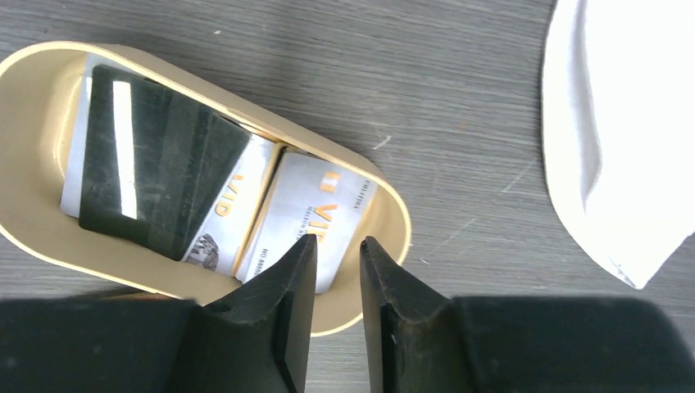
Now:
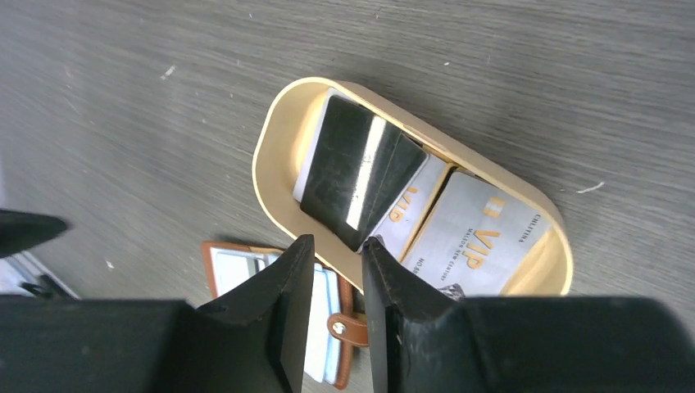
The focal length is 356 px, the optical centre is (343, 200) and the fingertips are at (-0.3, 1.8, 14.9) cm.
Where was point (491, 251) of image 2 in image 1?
[330, 223]
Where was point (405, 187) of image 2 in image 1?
[229, 176]
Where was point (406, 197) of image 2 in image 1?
[232, 187]
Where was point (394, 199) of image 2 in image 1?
[218, 191]
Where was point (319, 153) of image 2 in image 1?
[94, 148]
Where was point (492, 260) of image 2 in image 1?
[332, 232]
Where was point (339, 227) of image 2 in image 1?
[150, 237]
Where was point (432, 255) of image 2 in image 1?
[275, 243]
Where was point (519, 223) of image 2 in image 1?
[352, 191]
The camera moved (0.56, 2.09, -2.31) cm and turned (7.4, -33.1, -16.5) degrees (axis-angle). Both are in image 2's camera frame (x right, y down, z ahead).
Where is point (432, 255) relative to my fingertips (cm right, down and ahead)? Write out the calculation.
Match in image 1: (275, 243)
Lens distortion: small
With the camera's turn undone = (275, 243) rotated by (-7.4, 33.1, 16.5) degrees = (469, 303)
Disparity in y = 303 - 255 = 48 px
Pixels from centre = 303 - 200 = 103 px
Depth = (focal length × move down - pixels from centre × move ahead) / disparity = (356 × 2.09 - 103 × (-2.31)) / 48 = (744.04 - (-237.93)) / 48 = 981.97 / 48 = 20.5 cm
Right of the camera = (x - centre x) × depth / focal length = (432 - 343) × 20.5 / 356 = 5.1 cm
Down from the camera = (y - centre y) × depth / focal length = (255 - 200) × 20.5 / 356 = 3.2 cm
Offset = (right, down, depth) - fingertips = (5.1, 3.2, 20.5) - (-0.3, 1.8, 14.9) = (5.4, 1.4, 5.6) cm
Would the fingertips close on that exact spot? no
